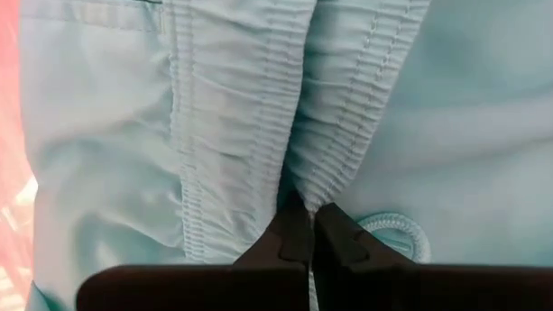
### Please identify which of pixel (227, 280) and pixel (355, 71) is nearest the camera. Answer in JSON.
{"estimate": "pixel (227, 280)"}

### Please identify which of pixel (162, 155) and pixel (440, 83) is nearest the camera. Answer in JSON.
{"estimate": "pixel (440, 83)"}

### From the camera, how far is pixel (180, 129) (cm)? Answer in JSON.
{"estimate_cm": 11.4}

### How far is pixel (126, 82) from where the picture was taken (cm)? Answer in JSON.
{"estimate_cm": 11.7}

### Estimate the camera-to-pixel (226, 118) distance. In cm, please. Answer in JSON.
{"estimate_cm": 10.6}

